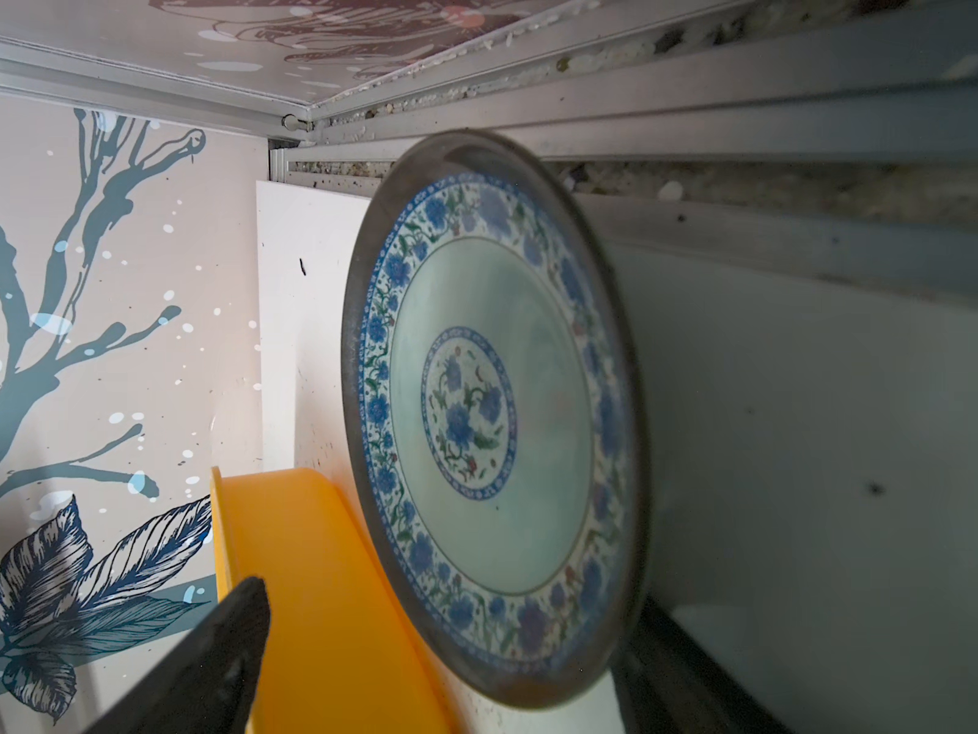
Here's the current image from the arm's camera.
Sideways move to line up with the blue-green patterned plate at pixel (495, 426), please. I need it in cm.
right: 1.7

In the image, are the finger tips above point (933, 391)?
no

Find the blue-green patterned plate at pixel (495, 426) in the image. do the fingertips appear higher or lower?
lower

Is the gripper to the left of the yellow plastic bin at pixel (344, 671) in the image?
no

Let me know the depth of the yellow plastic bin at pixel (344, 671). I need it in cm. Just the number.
16.1

